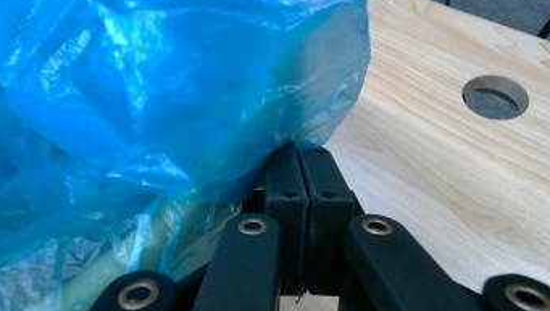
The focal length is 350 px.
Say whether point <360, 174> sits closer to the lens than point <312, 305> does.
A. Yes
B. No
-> B. No
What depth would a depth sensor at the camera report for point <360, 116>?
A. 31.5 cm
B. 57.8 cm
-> A. 31.5 cm
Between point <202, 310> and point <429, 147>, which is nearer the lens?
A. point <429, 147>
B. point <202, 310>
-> B. point <202, 310>
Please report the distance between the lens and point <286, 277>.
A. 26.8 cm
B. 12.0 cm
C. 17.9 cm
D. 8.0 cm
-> D. 8.0 cm
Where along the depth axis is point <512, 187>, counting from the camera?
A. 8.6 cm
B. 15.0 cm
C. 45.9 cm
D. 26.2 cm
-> D. 26.2 cm
